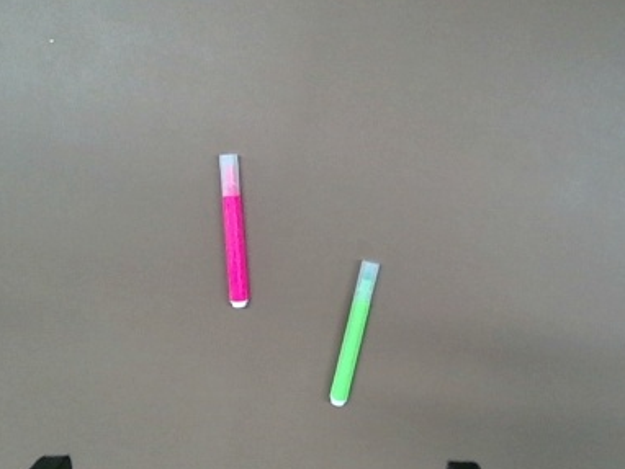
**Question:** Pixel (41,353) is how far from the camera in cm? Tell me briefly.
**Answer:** Roughly 56.4 centimetres.

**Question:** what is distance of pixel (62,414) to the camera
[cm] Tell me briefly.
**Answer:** It's 57.1 centimetres away.

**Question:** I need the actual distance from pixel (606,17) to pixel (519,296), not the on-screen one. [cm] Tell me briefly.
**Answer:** approx 24.8 centimetres

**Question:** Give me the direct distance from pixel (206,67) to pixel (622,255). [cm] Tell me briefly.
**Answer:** 39.6 centimetres or so.

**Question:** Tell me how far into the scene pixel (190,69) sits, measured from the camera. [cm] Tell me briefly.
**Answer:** It's 53.6 centimetres away.

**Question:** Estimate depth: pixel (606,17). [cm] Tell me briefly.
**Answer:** Pixel (606,17) sits about 53.4 centimetres away.

